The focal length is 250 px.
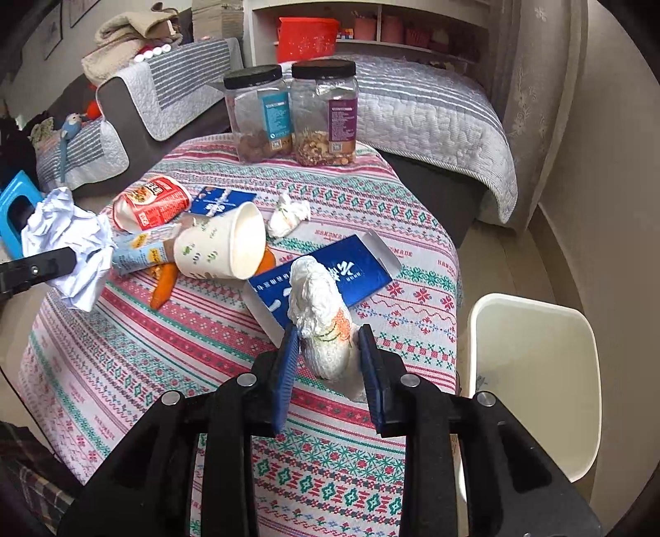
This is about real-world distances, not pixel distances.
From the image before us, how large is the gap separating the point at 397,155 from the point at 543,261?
24.07 inches

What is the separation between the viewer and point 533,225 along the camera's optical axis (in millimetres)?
665

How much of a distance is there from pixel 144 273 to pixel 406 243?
0.327 m

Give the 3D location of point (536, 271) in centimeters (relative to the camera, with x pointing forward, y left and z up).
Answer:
(58.0, -61.9, -0.4)

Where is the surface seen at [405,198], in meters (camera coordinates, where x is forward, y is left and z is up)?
(0.318, -0.100, 0.094)

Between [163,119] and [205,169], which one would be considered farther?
[163,119]

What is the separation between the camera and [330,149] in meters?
0.358

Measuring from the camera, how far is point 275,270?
0.619 feet

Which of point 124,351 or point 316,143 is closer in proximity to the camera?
point 124,351

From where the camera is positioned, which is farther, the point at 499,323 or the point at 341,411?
the point at 499,323

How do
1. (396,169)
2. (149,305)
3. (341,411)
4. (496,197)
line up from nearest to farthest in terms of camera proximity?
(341,411) < (149,305) < (496,197) < (396,169)

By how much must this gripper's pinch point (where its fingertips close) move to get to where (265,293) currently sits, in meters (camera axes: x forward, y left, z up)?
(0.046, 0.047, 0.020)

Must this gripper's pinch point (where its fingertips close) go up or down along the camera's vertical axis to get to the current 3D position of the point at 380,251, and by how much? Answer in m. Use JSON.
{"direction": "up", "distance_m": 0.053}

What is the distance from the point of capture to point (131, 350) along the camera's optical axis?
200 millimetres

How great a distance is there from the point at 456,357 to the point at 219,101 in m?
1.259

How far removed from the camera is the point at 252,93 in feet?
0.952

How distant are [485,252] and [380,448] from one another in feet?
2.078

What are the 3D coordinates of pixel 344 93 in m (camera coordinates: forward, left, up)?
(0.287, -0.020, 0.241)

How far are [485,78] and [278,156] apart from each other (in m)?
0.855

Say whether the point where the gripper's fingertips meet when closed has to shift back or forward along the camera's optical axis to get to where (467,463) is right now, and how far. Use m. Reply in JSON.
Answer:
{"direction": "back", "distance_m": 0.080}

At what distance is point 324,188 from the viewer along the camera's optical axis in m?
0.331

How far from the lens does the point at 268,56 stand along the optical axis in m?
0.815

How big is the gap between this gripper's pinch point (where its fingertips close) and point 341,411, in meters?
0.092

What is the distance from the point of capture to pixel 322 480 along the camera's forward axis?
14.4 cm

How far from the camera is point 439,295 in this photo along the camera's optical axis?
0.782ft

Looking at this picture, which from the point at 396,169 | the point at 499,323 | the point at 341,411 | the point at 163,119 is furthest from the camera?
the point at 163,119

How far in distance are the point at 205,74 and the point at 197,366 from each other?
3.612 ft
